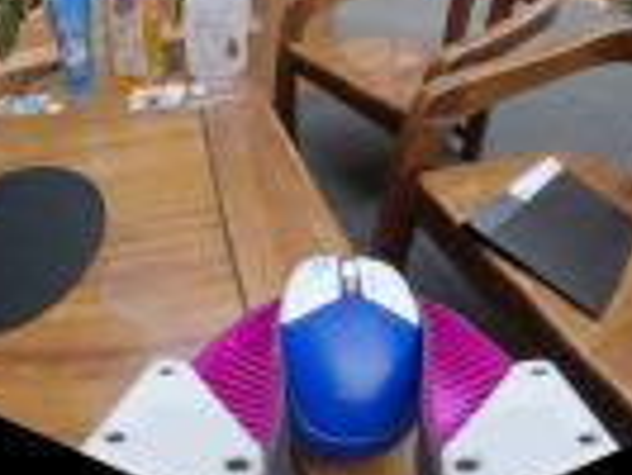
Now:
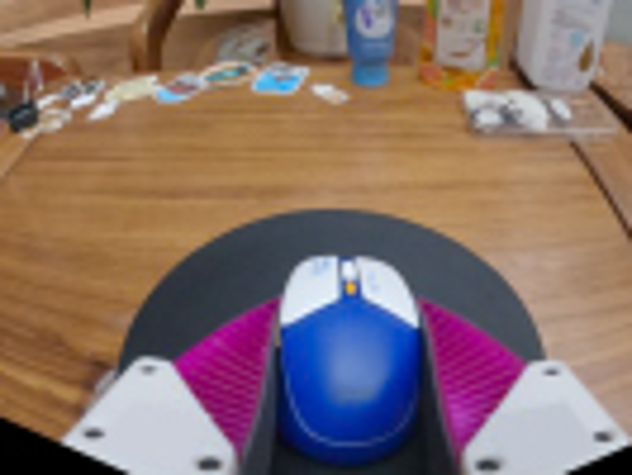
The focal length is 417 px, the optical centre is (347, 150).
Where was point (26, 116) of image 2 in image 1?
out of view
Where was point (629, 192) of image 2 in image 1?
[228, 134]
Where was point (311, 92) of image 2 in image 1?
[44, 109]
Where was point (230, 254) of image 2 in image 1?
out of view
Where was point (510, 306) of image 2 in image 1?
[97, 202]
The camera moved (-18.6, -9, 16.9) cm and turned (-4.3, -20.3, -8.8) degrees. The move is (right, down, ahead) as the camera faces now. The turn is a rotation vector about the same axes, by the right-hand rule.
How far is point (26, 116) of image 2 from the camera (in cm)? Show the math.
Same point in image 1: out of view, so can't triangulate
Depth: about 35.0 cm
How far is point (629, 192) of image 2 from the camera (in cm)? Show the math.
Same point in image 1: (228, 134)
Lens distortion: too large to triangulate
Depth: about 27.2 cm
